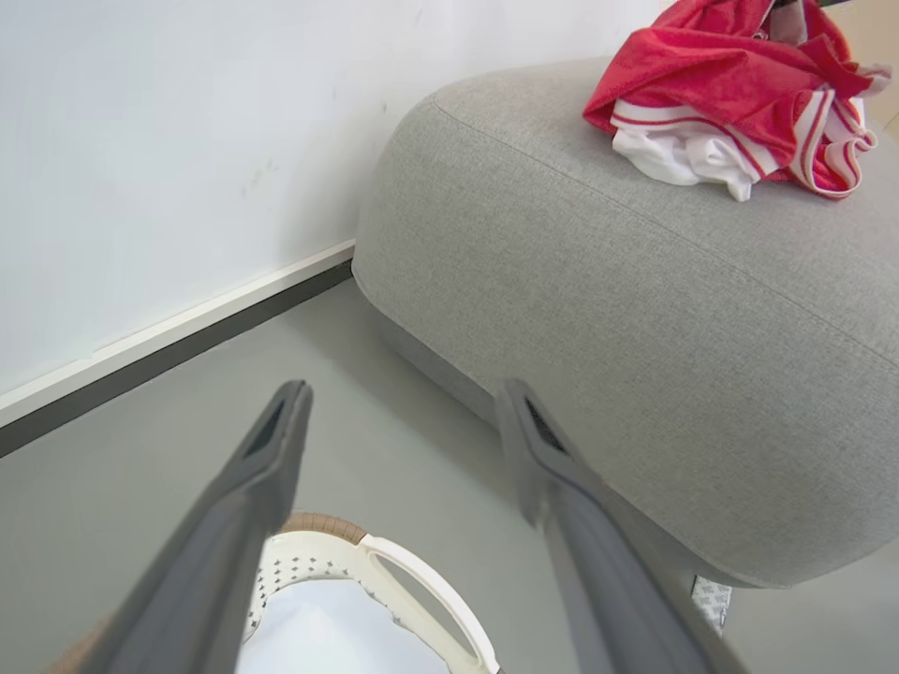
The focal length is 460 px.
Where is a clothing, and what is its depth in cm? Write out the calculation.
Pixel: (719, 83)
Endpoints: (587, 101), (863, 101)
Size in pixels = 863 - 587 = 276 px
Actual size ≈ 18.6 cm
Depth = focal length · actual size / size in pixels = 460 · 18.6 / 276 = 31.0 cm
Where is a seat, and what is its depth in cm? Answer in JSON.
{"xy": [635, 308], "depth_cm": 35.2}
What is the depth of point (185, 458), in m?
0.479
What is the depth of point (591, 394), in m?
0.402
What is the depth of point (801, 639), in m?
0.483
